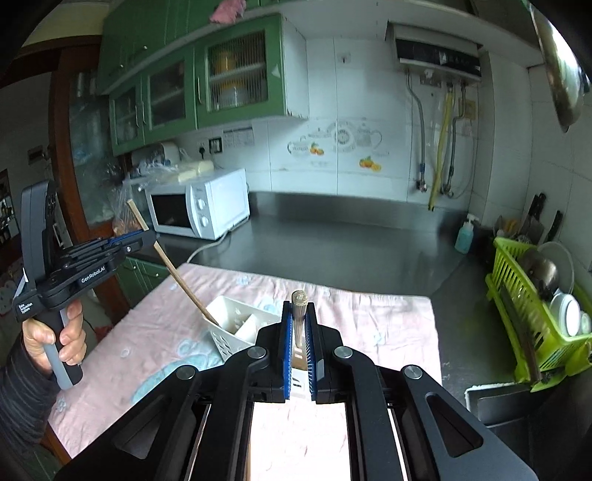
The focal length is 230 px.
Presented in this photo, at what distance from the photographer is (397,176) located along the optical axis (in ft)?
2.956

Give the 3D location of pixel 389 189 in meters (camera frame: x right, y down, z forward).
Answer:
(0.424, -0.281, 0.945)

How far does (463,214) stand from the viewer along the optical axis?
2.774ft

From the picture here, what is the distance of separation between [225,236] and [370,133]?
0.770 meters

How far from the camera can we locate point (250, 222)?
108.2 cm

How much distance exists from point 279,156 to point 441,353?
3.313 ft

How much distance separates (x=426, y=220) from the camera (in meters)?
0.930

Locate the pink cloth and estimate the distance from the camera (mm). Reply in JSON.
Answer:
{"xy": [370, 318], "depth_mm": 501}

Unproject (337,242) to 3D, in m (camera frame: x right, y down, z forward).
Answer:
(0.161, -0.037, 0.869)

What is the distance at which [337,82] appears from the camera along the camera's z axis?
77.1 centimetres

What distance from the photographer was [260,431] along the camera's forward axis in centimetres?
28.4

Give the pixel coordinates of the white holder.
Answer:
[236,329]

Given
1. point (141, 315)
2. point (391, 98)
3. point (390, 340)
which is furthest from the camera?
point (391, 98)

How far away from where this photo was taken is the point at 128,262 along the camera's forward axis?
36.84 inches

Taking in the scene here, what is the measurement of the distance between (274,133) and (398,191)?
24.93 inches

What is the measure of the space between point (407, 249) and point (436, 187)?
1.107ft

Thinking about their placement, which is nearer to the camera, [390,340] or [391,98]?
[390,340]

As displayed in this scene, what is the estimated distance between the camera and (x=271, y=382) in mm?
69

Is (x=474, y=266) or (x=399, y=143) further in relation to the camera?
(x=399, y=143)
